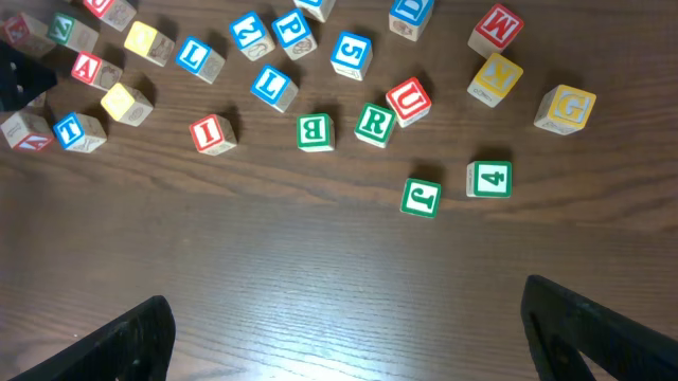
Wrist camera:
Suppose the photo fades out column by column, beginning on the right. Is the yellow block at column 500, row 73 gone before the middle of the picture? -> yes
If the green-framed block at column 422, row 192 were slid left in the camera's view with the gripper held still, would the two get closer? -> yes
